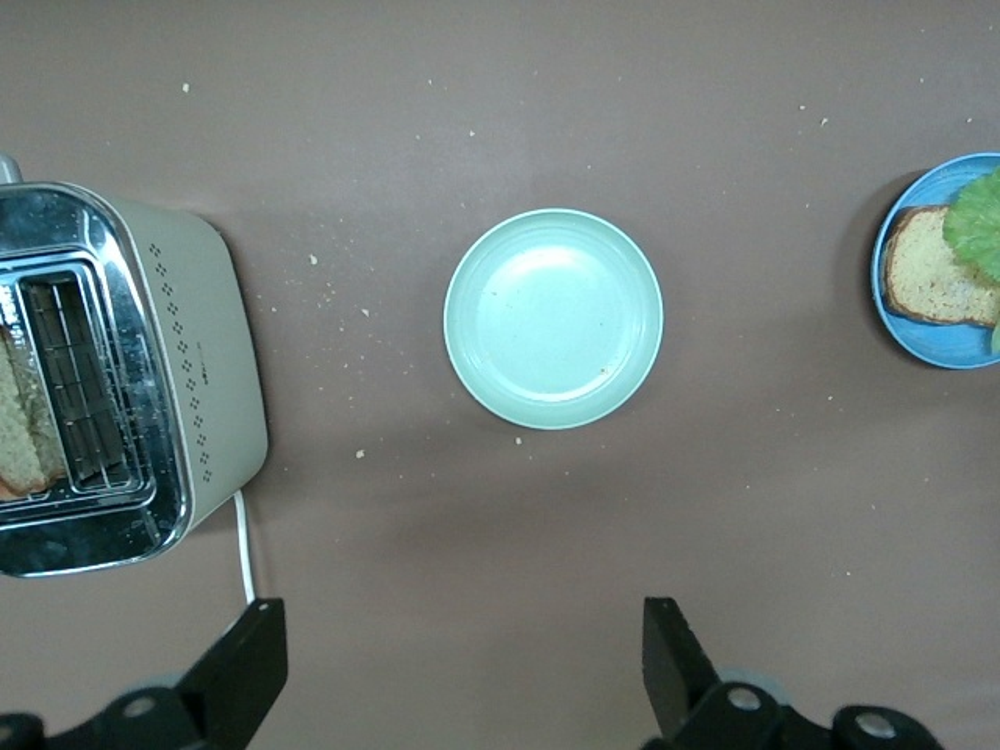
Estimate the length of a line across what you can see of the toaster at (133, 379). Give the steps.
Real span ≈ 23.9 cm
Edges: (133, 202), (133, 561)
Span in the image = 561 − 202 = 359 px
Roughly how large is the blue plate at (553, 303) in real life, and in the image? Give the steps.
Real span ≈ 20.0 cm
Edges: (444, 319), (663, 319)
Span in the image = 663 − 444 = 219 px
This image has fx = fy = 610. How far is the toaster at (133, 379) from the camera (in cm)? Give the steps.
Depth = focal length × real span ÷ span in the image = 610 × 23.9 ÷ 359 = 40.6 cm
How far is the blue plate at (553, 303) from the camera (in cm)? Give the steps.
Depth = focal length × real span ÷ span in the image = 610 × 20.0 ÷ 219 = 55.7 cm
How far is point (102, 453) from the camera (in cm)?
40.8
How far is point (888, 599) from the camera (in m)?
0.63
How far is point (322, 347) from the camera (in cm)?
56.2
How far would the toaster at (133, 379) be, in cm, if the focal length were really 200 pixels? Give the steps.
Depth = focal length × real span ÷ span in the image = 200 × 23.9 ÷ 359 = 13.3 cm
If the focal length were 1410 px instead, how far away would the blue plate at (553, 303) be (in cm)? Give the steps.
Depth = focal length × real span ÷ span in the image = 1410 × 20.0 ÷ 219 = 128.8 cm
